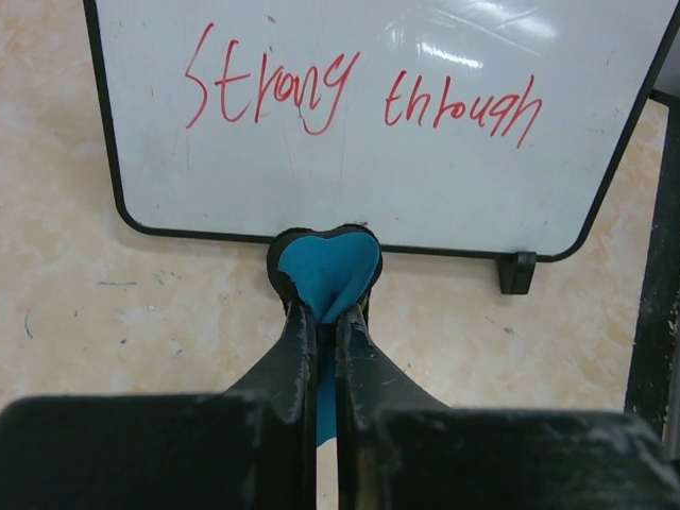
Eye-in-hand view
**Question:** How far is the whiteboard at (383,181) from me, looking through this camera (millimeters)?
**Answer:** 274 millimeters

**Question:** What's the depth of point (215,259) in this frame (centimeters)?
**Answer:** 30.6 centimeters

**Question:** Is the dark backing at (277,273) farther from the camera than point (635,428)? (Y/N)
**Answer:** Y

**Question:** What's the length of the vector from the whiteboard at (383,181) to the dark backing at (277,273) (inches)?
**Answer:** 6.1 inches

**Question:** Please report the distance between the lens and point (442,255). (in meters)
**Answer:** 0.306 meters

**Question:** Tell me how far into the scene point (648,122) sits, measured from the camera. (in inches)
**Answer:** 16.4 inches

